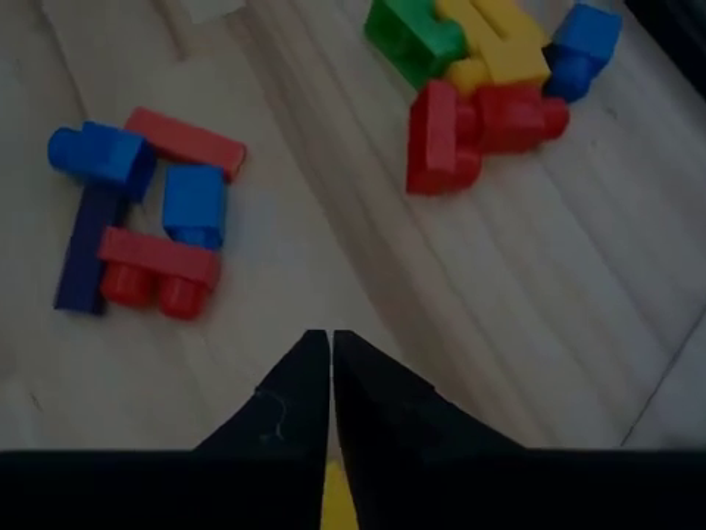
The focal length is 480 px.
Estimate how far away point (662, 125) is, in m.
0.324
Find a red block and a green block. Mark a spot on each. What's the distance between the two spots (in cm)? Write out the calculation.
Red block: at (183, 142), depth ~ 30.0 cm
Green block: at (421, 43), depth ~ 30.4 cm
Difference across the image ~ 16.4 cm
Depth difference = 30.4 - 30.0 = 0.4 cm
Total distance = sqrt(difference across the image**2 + depth difference**2) = sqrt(16.4**2 + 0.4**2) = 16.4 cm
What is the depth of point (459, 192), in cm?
30.8
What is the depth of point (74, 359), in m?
0.277
